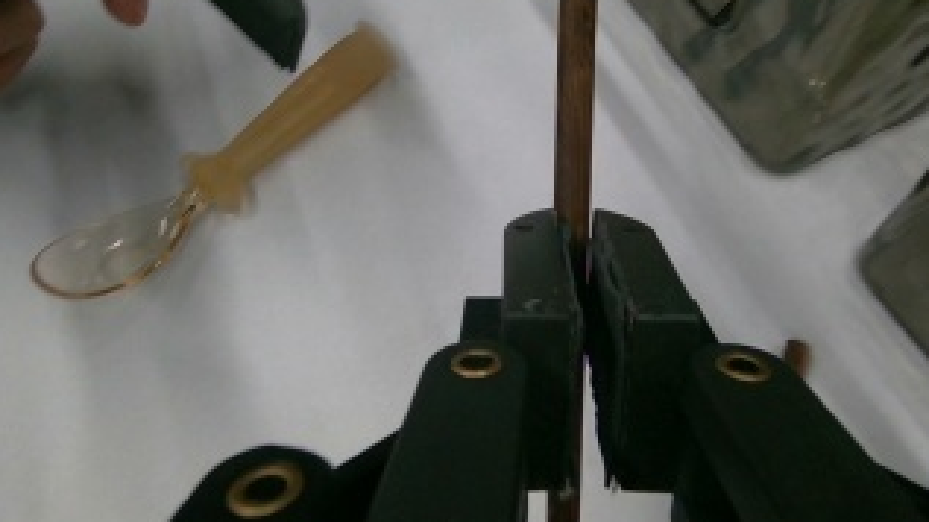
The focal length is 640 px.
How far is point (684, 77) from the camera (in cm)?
22.4
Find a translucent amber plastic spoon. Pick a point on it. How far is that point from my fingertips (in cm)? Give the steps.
Where the fingertips would meet: at (559, 251), depth ≈ 11.2 cm
Translucent amber plastic spoon: at (203, 192), depth ≈ 20.3 cm
Ahead = object depth − fingertip depth = 20.3 − 11.2 = 9.1 cm
Right of the fingertips ≈ -10.7 cm
Down from the fingertips ≈ -1.4 cm
Straight-line distance = √(ahead² + right² + down²) = √(9.1² + (-10.7)² + (-1.4)²) = 14.1 cm
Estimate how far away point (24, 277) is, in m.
0.204
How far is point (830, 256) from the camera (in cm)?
18.6
